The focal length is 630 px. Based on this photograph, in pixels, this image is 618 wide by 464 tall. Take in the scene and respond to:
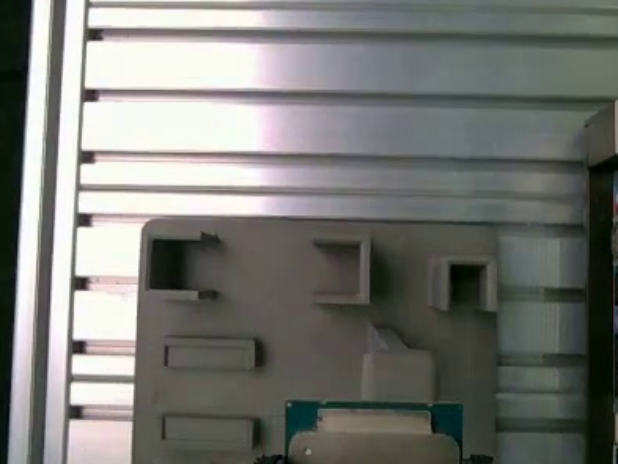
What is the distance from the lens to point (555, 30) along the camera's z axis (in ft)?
1.26

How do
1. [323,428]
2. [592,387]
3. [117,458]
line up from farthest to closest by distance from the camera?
1. [117,458]
2. [592,387]
3. [323,428]

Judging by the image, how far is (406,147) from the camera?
1.270ft

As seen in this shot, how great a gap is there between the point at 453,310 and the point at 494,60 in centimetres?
15.8

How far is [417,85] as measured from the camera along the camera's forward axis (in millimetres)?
389

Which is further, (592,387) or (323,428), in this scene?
(592,387)

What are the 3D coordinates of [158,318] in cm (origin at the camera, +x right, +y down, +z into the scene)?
(-9.2, 5.3, 38.3)

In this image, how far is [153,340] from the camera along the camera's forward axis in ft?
1.25

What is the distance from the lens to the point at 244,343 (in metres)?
0.37

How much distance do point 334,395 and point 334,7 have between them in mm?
243

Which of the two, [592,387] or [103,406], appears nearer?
[592,387]

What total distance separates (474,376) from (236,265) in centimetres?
15.9

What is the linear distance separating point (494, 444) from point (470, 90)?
8.55 inches

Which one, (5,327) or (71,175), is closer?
(71,175)

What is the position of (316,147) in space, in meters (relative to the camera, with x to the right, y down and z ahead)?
(0.005, -0.053, 0.391)

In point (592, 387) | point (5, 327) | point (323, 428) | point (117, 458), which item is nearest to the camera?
point (323, 428)

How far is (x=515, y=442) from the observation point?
0.37m

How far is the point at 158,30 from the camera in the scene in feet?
1.33

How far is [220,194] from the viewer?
394 millimetres

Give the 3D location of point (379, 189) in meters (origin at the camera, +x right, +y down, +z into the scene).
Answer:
(0.044, -0.026, 0.387)

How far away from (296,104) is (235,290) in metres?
0.12

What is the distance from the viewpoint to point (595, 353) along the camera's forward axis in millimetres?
354

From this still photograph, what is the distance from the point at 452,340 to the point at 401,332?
0.03 meters
